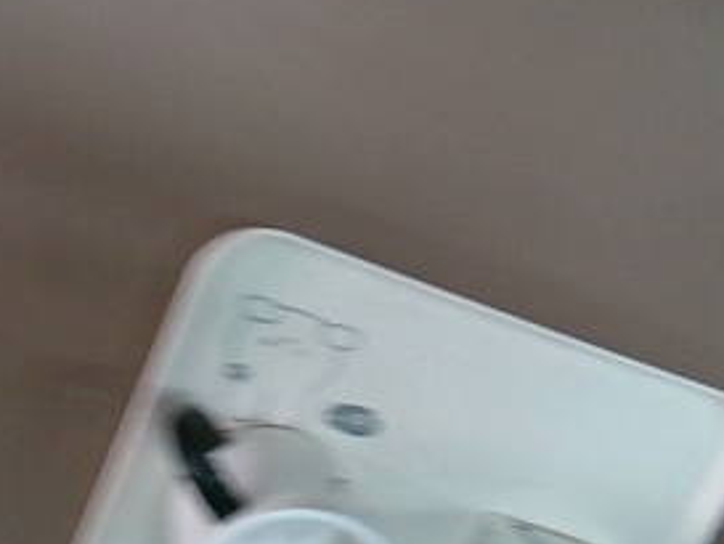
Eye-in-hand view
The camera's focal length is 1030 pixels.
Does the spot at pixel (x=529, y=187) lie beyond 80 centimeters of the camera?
no
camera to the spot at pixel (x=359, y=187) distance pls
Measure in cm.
47.5
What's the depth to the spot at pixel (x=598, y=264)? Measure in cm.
51.7
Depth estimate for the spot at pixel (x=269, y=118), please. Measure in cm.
45.4
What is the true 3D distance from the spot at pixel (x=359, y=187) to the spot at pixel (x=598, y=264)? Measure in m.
0.126
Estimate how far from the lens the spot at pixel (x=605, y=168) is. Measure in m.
0.503
